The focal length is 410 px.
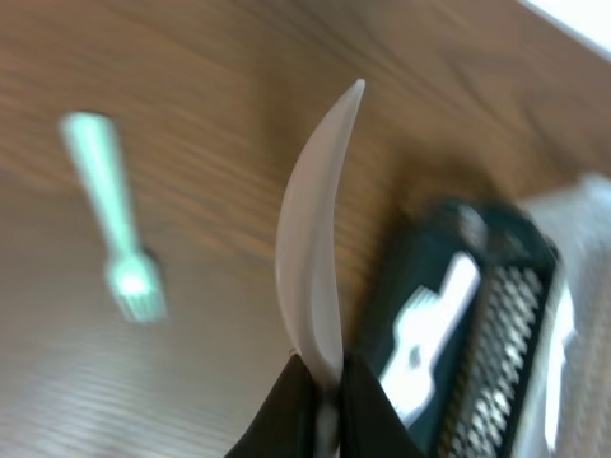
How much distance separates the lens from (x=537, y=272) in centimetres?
32.7

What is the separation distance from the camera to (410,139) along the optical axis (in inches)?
15.02

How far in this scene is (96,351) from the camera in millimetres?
304

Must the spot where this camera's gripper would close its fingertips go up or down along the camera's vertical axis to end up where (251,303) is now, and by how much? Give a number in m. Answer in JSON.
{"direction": "down", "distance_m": 0.026}

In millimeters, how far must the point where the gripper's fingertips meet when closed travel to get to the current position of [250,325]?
248

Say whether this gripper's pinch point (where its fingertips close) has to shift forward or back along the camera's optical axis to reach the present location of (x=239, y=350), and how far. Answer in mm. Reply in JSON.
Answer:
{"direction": "forward", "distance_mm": 236}

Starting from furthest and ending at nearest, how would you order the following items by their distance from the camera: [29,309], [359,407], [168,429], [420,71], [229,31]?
1. [420,71]
2. [229,31]
3. [168,429]
4. [29,309]
5. [359,407]

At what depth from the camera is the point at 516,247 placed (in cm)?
32.1

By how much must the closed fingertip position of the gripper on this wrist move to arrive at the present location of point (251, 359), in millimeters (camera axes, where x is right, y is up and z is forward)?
(-45, -71, 239)

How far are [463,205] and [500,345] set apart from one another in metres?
0.126

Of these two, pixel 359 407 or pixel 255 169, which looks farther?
pixel 255 169

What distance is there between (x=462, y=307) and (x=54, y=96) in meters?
0.375

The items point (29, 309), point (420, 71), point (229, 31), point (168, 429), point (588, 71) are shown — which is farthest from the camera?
point (588, 71)

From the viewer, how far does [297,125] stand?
0.353 metres

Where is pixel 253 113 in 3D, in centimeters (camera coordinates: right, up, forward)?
(-4.2, 9.5, 34.3)

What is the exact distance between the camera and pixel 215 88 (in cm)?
33.6

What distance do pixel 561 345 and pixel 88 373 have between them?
1.407 ft

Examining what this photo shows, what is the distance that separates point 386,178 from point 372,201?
25mm

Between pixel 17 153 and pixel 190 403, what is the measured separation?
223 mm

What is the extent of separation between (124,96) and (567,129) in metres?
0.436

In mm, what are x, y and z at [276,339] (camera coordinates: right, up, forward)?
(-23, -90, 340)

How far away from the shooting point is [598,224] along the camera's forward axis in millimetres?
396

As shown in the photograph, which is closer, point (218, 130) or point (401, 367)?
point (218, 130)

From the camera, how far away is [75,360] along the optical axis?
0.985 ft

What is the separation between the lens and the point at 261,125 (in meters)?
0.345

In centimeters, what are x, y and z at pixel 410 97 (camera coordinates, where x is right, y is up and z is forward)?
(9.8, 12.3, 38.3)

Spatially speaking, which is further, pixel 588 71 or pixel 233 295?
pixel 588 71
